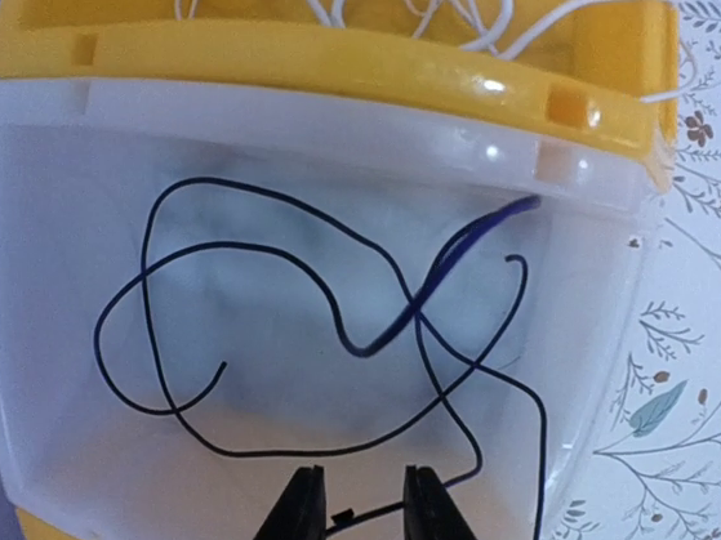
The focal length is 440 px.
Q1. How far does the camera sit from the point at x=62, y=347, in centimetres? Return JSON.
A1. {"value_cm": 10.5}

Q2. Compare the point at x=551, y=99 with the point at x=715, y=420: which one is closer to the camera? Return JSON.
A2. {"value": "point at x=551, y=99"}

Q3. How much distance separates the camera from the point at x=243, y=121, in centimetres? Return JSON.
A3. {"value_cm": 6.9}

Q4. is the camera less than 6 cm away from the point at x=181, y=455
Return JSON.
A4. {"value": false}

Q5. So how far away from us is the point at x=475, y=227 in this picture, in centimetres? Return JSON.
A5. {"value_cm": 14.4}

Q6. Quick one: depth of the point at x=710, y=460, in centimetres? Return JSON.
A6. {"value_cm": 15.8}

